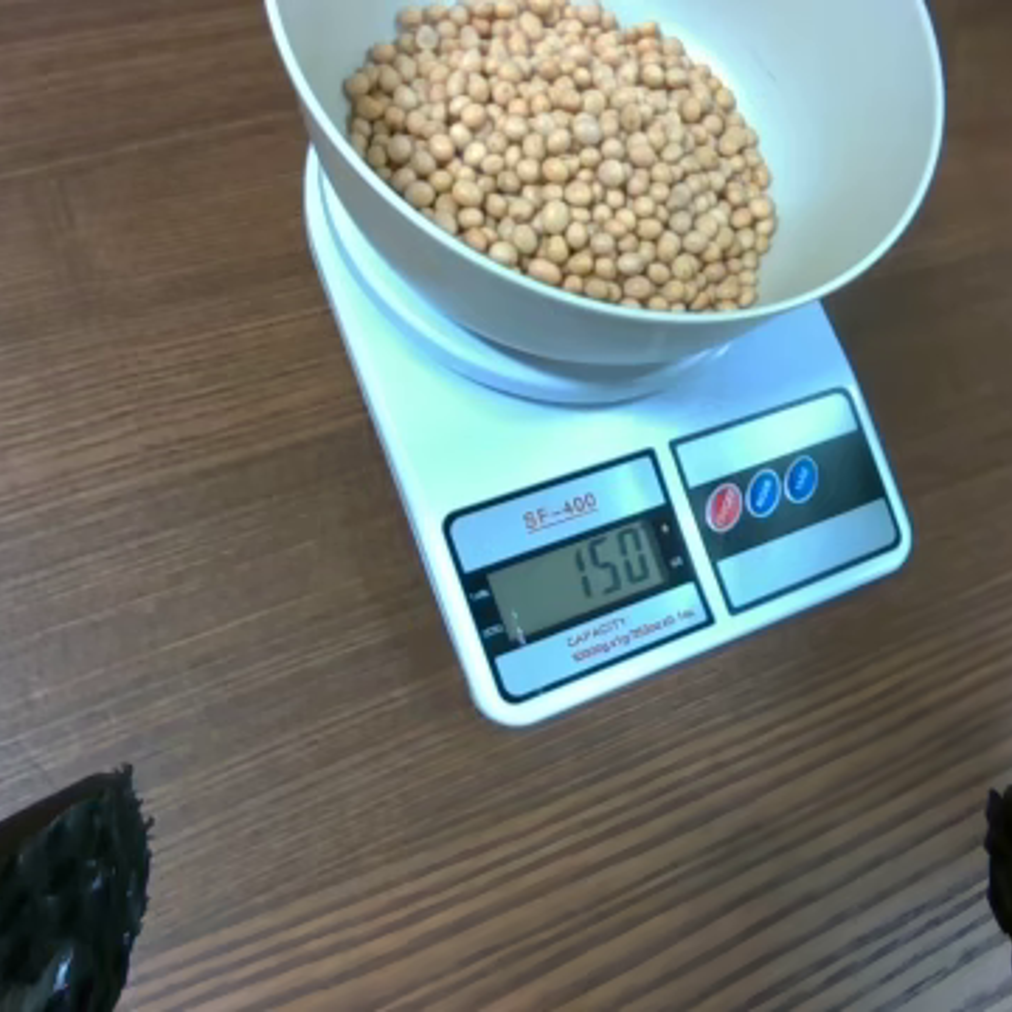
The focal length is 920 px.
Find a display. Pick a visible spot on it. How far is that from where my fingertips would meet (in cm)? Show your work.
Where the fingertips would meet: at (580, 832), depth ~ 9.5 cm
Display: at (602, 566), depth ~ 26.3 cm
Ahead = object depth - fingertip depth = 26.3 - 9.5 = 16.8 cm
Right of the fingertips ~ 0.5 cm
Down from the fingertips ~ -1.7 cm
Distance = sqrt(ahead**2 + right**2 + down**2) = sqrt(16.8**2 + 0.5**2 + (-1.7)**2) = 16.9 cm
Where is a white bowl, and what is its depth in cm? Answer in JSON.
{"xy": [827, 68], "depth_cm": 26.3}
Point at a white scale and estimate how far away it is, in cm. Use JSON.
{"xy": [653, 504], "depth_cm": 27.1}
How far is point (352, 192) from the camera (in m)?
0.19
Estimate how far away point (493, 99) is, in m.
0.25
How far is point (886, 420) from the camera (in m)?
0.33
